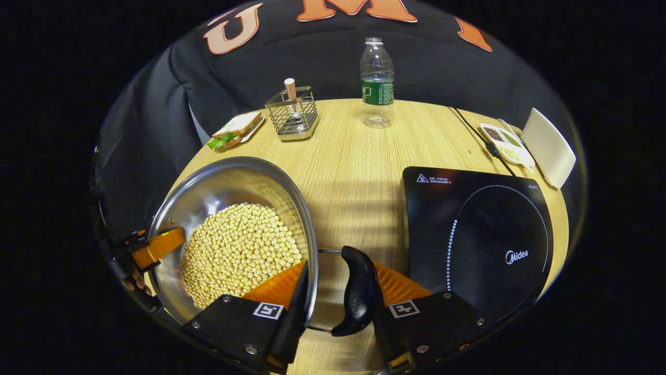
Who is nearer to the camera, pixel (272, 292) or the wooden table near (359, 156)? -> Pixel (272, 292) is closest.
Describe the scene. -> A wide-angle view shows a light wooden table with a metal pan of yellowish beans and a black cooktop in front. Farther back are a sandwich, a small wire basket, a clear bottle with a green label and a white tray of small items. A dark cloth with large orange letters hangs behind the table.
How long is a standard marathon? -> About 42.2 kilometres
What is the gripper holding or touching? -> The pan's black handle
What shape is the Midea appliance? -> It is a flat, roughly square slab with rounded corners.
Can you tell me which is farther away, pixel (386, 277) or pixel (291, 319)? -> The more distant is pixel (386, 277).
